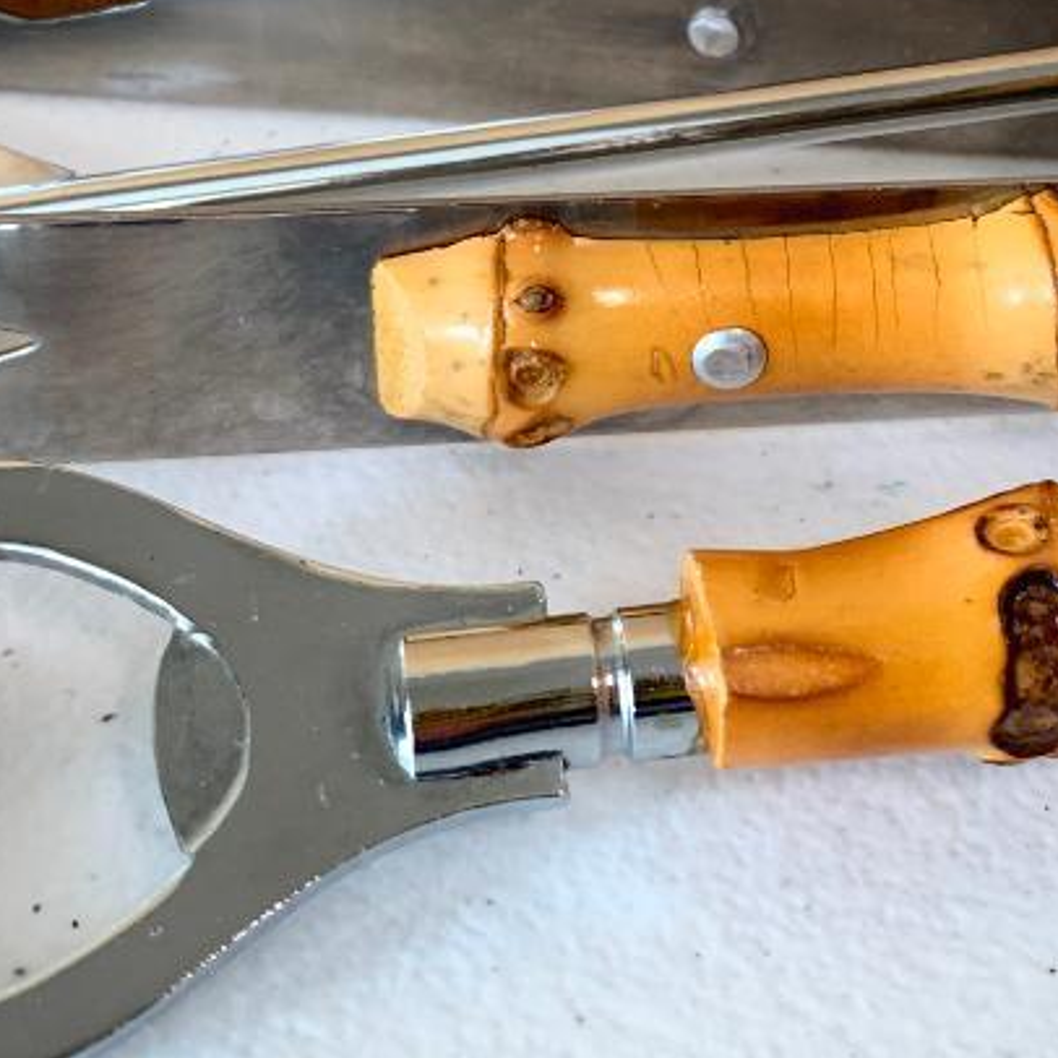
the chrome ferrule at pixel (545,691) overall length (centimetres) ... 2
